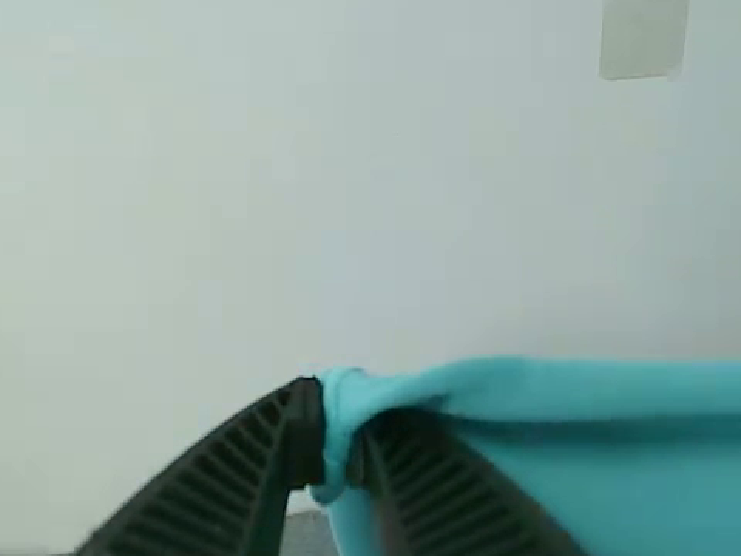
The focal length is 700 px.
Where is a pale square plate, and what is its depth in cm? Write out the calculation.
Location: (644, 28)
Edge pixels: (601, 31), (686, 31)
Apparent span = 686 - 601 = 85 px
Actual span ≈ 5.9 cm
Distance = focal length * actual span / apparent span = 700 * 5.9 / 85 = 48.6 cm
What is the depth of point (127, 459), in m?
0.599
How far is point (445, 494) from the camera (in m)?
0.100
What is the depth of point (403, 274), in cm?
54.3
